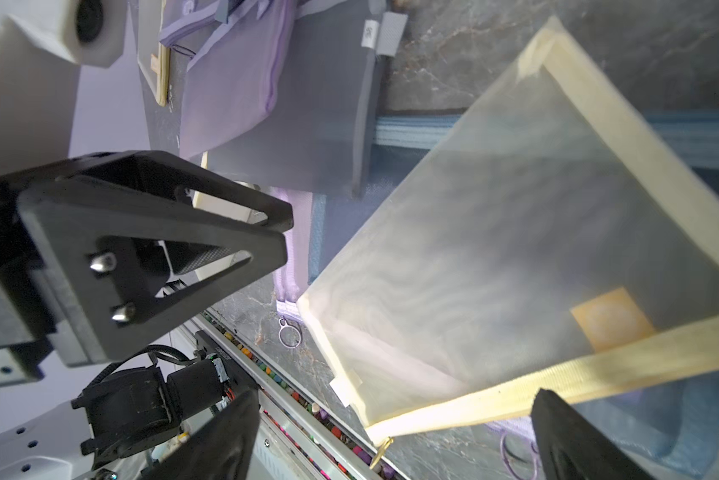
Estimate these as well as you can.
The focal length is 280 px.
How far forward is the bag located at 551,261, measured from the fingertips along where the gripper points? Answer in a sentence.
Depth-wise, along the approach, the bag located at 551,261 lies in front of the fingers by 47 mm.
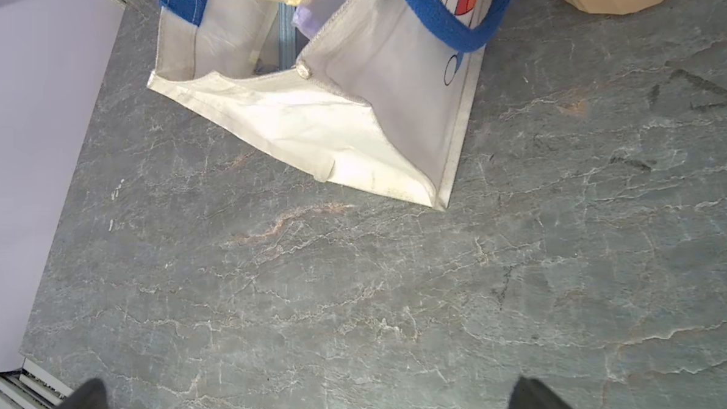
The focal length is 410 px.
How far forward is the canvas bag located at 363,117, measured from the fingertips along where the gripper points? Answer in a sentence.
Depth-wise, along the approach, the canvas bag located at 363,117 lies in front of the fingers by 193 mm.
